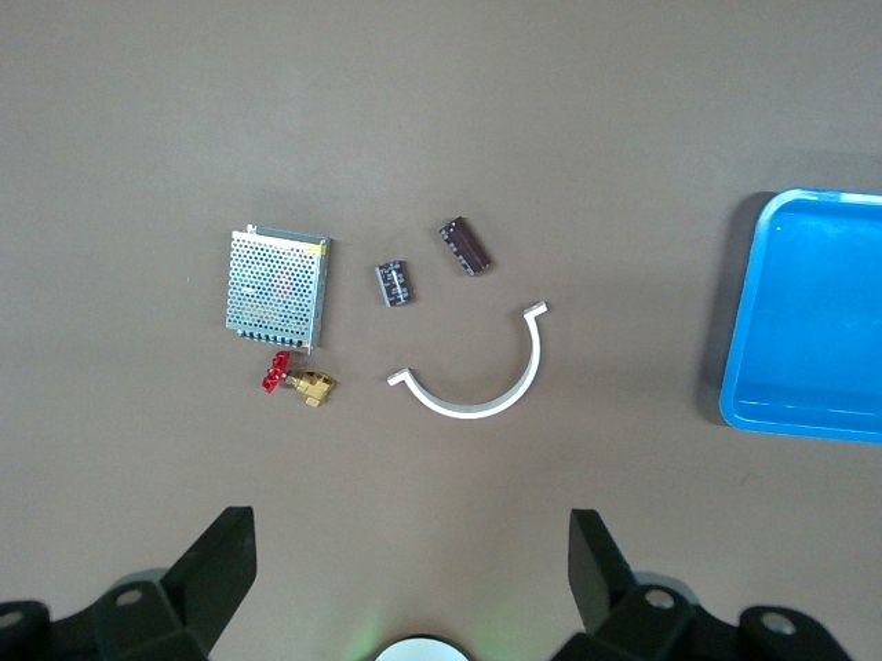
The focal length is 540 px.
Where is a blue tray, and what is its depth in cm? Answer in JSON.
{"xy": [804, 368], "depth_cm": 60.4}
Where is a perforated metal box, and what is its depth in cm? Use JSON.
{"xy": [277, 265], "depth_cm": 58.1}
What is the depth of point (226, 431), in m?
0.667
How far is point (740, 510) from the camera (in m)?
0.648
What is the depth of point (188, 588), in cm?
11.5
